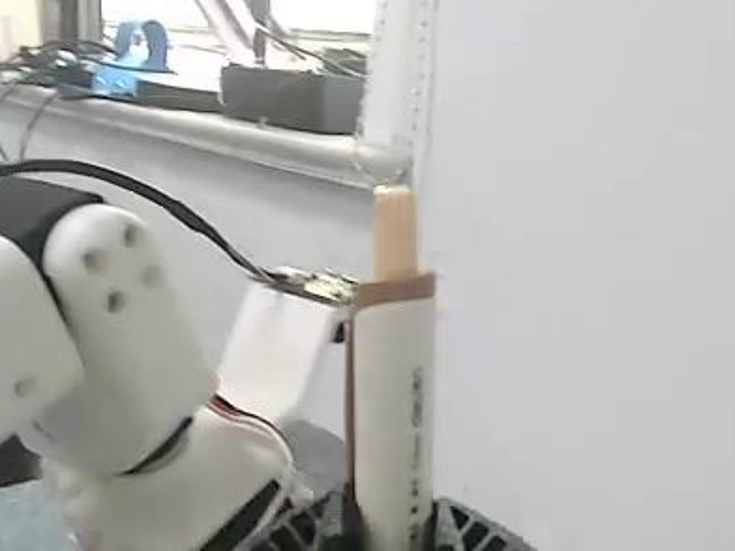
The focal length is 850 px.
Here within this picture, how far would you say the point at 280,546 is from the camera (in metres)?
0.11

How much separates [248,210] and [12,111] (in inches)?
23.93

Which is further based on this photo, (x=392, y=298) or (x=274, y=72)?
(x=274, y=72)

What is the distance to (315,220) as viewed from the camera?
731mm

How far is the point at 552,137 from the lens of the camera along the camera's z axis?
547mm

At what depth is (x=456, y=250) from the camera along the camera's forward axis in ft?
2.02

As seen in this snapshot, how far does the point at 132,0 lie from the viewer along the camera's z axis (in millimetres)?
1269

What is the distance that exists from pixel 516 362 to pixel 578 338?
5.6 centimetres

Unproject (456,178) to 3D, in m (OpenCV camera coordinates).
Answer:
(0.064, -0.069, 0.611)

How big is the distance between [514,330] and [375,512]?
47.2 centimetres

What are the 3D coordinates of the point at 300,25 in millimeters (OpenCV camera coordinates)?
(-69, -263, 927)

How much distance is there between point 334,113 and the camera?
748mm

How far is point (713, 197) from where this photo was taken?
1.532ft

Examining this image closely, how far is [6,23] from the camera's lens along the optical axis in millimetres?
1392

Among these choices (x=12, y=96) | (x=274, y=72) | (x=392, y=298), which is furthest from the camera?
(x=12, y=96)

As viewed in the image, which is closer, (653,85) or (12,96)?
(653,85)

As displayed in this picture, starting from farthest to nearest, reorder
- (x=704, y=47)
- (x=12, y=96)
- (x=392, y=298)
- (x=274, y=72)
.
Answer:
(x=12, y=96)
(x=274, y=72)
(x=704, y=47)
(x=392, y=298)

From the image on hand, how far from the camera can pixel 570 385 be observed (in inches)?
21.57

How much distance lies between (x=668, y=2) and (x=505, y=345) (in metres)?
0.24

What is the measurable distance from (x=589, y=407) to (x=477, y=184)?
174 mm

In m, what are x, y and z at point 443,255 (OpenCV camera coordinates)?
(0.056, -0.014, 0.626)

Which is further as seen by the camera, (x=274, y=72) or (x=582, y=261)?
(x=274, y=72)
